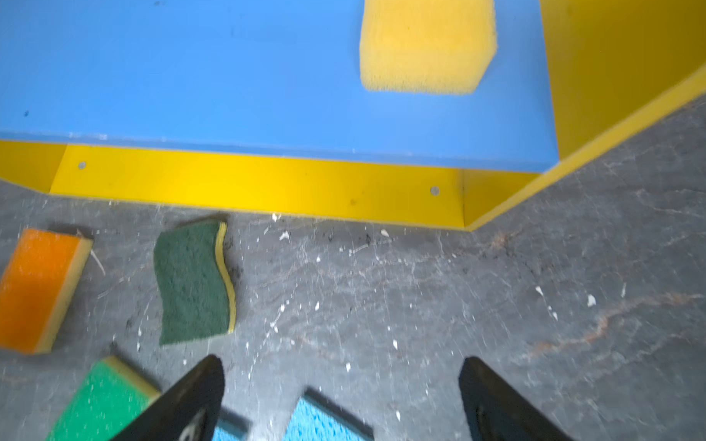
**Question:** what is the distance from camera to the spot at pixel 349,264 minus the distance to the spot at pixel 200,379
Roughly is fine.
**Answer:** The extra depth of the spot at pixel 349,264 over the spot at pixel 200,379 is 20 centimeters.

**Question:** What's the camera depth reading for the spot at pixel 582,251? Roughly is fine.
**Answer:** The distance from the camera to the spot at pixel 582,251 comes out to 27 centimeters.

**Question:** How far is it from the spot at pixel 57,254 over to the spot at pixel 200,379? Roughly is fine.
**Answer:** The 3D distance between the spot at pixel 57,254 and the spot at pixel 200,379 comes to 34 centimeters.

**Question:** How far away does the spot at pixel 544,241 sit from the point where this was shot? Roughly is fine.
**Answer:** The range from the camera to the spot at pixel 544,241 is 28 centimeters.

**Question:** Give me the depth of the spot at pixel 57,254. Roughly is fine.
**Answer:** The camera sees the spot at pixel 57,254 at a depth of 27 centimeters.

